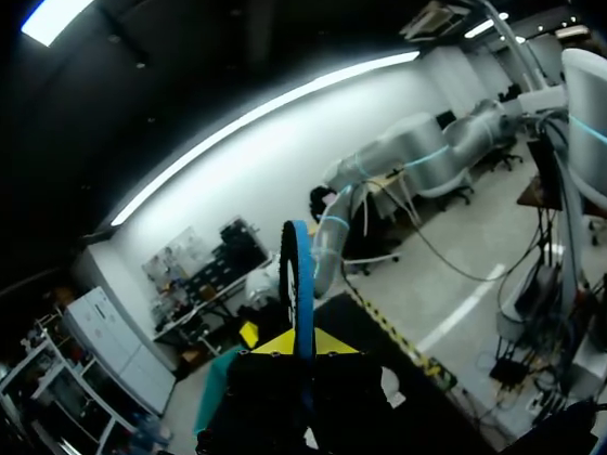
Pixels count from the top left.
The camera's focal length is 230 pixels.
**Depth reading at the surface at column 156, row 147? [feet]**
The camera is 8.6 ft from the surface at column 156, row 147.

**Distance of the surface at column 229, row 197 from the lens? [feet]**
About 10.6 ft from the camera.

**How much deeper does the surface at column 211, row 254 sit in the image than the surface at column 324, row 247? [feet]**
Something like 7.3 ft.

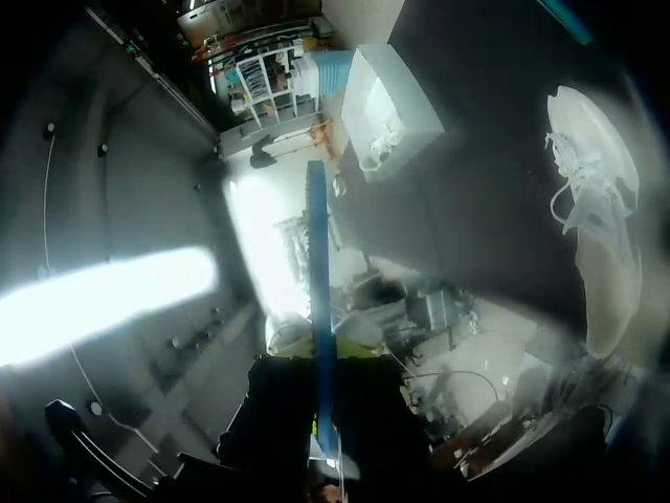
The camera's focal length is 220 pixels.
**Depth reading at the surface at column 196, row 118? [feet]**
The camera is 11.1 ft from the surface at column 196, row 118.

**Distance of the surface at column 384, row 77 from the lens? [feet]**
About 1.2 ft from the camera.

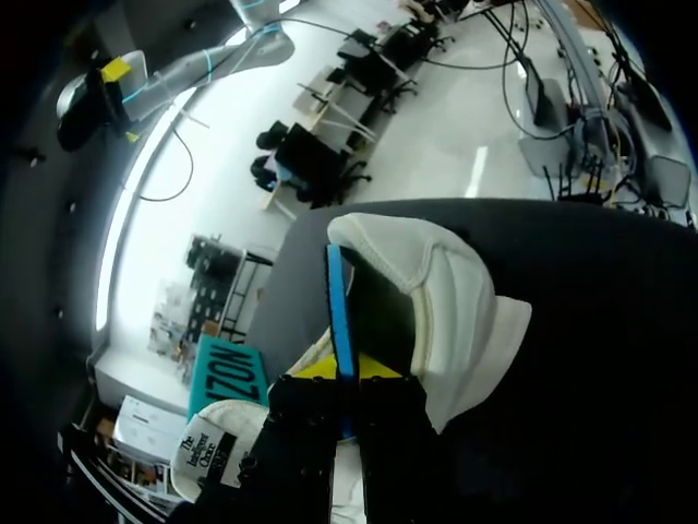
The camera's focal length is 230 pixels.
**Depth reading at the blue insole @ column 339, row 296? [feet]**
The camera is 0.3 ft from the blue insole @ column 339, row 296.

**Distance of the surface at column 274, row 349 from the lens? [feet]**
About 1.4 ft from the camera.

